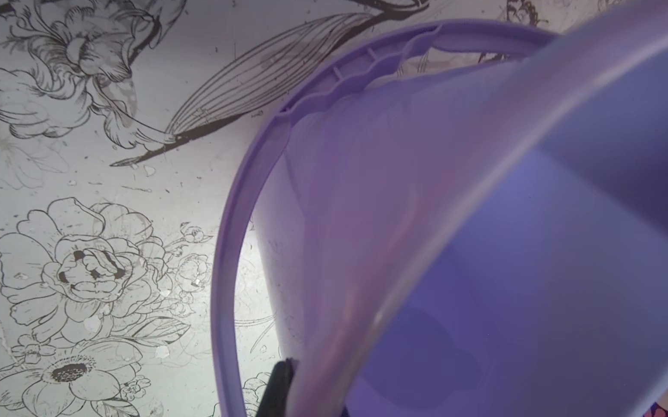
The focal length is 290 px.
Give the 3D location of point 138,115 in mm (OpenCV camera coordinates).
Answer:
(-134, -60, 187)

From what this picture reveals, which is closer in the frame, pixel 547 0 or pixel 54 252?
pixel 54 252

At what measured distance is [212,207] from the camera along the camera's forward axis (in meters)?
0.220

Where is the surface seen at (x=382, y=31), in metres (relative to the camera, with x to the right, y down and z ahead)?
(0.037, -0.134, 0.243)

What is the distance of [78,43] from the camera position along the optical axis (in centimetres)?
16.5

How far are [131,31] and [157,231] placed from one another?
127 millimetres

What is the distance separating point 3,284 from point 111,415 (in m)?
0.132

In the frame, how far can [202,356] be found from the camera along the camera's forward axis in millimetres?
246

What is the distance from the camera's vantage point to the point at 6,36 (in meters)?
0.151

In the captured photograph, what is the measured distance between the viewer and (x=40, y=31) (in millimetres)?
157

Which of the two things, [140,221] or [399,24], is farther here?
[399,24]

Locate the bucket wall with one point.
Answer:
(486,232)

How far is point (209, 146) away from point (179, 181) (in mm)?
34

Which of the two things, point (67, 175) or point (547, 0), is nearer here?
point (67, 175)

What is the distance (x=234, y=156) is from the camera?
21.8 centimetres

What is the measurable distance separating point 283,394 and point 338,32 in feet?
0.768

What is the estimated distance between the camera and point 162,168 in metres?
0.200

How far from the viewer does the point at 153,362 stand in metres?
0.229
